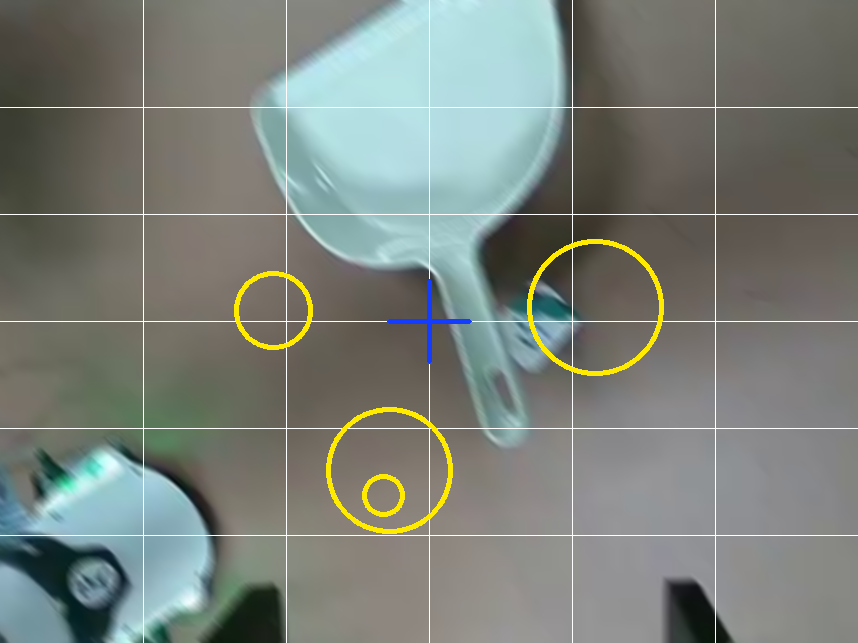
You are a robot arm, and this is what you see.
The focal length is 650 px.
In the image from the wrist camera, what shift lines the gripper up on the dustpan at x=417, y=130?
6.2 cm to the left, 17.9 cm up
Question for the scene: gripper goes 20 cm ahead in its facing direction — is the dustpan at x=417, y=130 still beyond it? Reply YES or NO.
YES
